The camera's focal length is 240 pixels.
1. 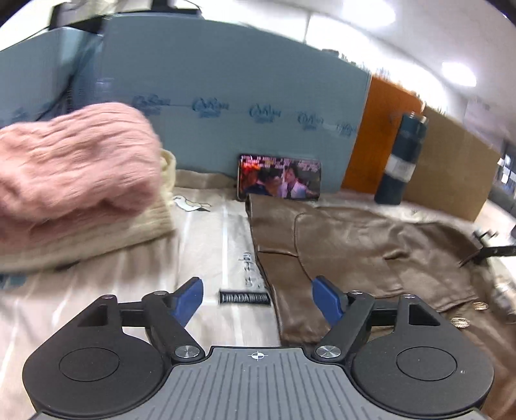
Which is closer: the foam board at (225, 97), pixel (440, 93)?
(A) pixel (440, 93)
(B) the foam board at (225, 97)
B
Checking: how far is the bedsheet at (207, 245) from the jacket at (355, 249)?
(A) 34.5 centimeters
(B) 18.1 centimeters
B
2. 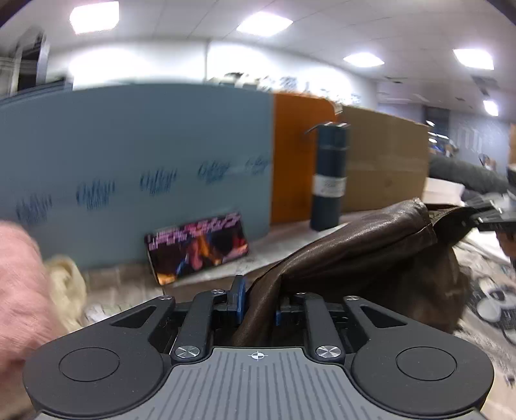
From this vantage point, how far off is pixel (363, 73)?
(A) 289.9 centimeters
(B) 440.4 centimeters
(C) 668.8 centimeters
B
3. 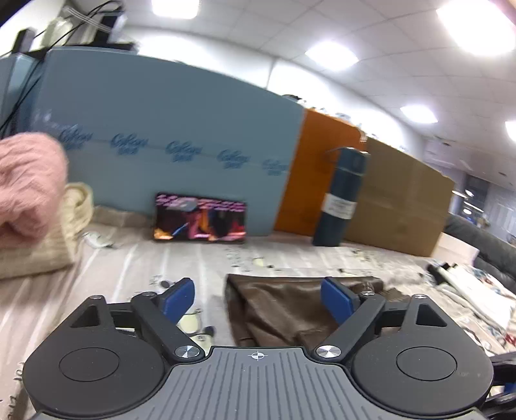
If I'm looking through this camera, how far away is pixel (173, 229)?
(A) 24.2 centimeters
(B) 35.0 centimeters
B
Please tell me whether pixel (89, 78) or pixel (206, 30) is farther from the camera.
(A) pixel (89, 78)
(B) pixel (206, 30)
B
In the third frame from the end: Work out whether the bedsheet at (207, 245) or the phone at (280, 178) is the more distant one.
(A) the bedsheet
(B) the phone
B
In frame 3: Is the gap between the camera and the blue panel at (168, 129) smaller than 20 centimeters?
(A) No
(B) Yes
A
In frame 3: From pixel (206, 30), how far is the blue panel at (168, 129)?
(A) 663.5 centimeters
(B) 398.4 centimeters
B
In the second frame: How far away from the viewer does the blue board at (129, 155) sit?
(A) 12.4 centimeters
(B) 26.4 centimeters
B
